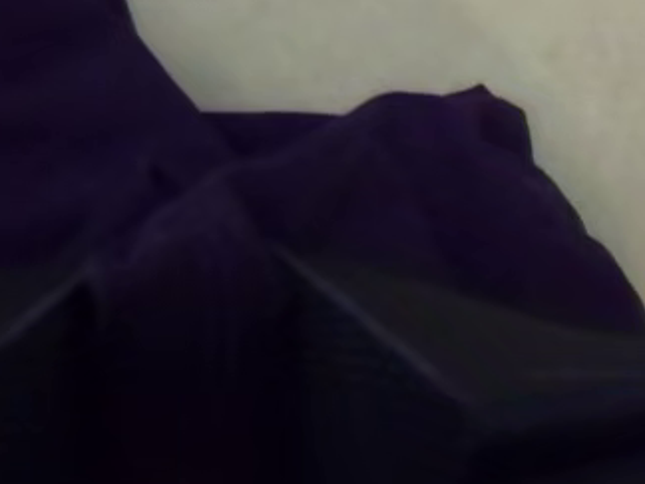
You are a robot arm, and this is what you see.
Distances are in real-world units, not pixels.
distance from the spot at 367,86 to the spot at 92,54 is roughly 3 inches
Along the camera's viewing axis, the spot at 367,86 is 8 inches out.
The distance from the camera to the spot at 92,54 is 6 inches.
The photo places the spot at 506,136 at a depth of 7 inches.
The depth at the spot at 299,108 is 8 inches.
